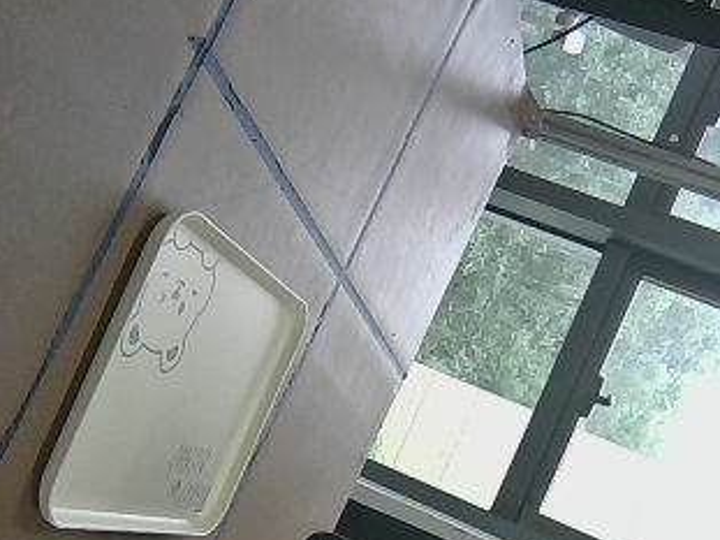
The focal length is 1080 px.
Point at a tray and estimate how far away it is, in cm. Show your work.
Pixel: (200, 344)
Edge pixels: (116, 530), (243, 251)
Size in pixels = √((243 − 116)² + (530 − 251)²) = 307 px
True size ≈ 22.3 cm
Distance from the camera = focal length × true size / size in pixels = 1080 × 22.3 / 307 = 78.4 cm
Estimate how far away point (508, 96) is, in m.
1.339
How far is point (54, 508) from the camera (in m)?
0.685
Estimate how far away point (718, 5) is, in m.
1.233
